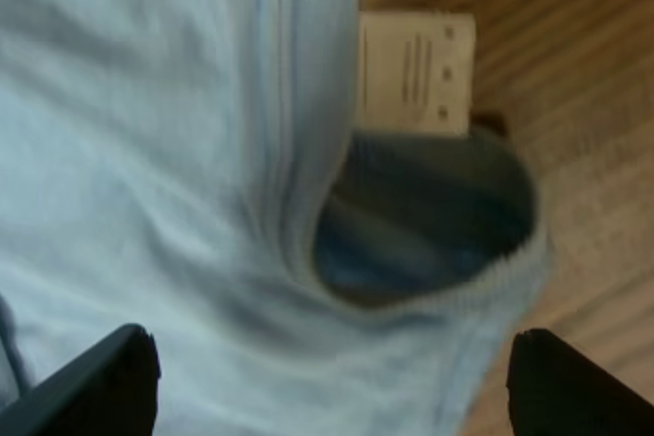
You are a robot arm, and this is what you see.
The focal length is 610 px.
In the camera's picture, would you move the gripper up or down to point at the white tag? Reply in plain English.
Up, toward the white tag.

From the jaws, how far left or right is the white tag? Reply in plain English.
That's 0.019m right.

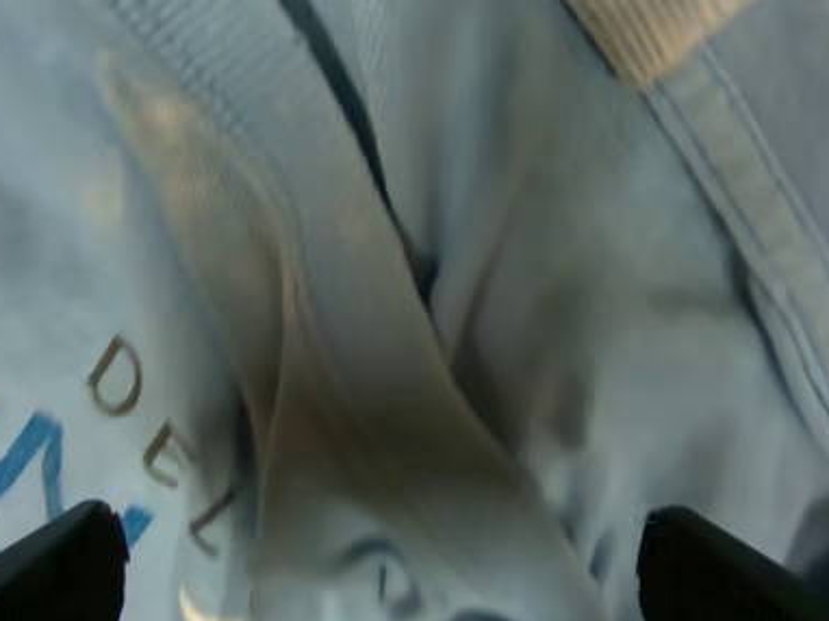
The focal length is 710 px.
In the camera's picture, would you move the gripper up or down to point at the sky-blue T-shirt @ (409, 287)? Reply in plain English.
Up, toward the sky-blue T-shirt @ (409, 287).

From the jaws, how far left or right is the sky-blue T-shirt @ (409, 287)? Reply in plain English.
That's 0.005m right.

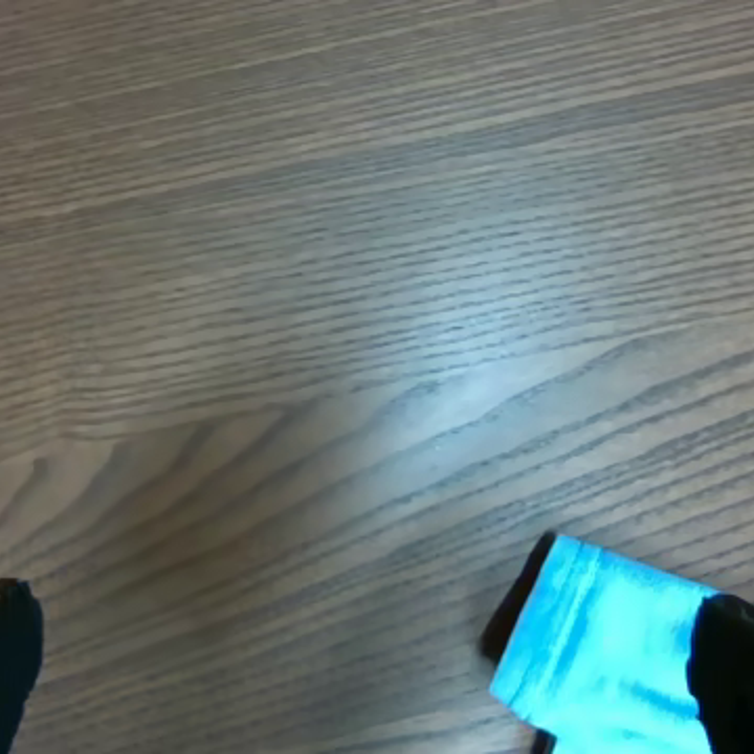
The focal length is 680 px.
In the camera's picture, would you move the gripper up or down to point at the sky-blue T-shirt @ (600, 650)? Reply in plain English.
Down, toward the sky-blue T-shirt @ (600, 650).

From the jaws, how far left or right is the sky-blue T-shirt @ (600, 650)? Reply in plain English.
That's 0.077m right.

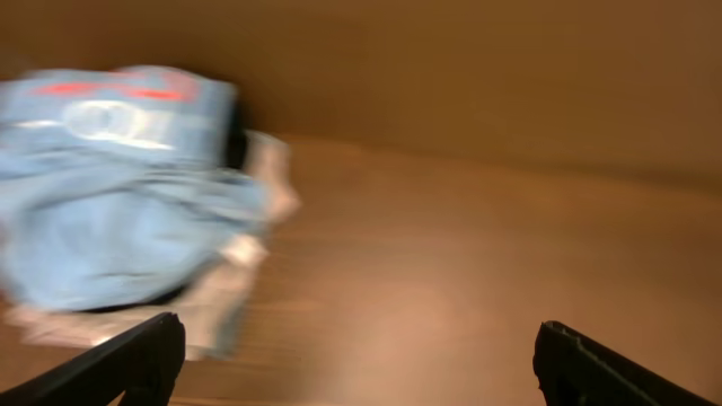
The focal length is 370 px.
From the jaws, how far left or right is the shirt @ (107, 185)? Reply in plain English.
That's 0.261m left.

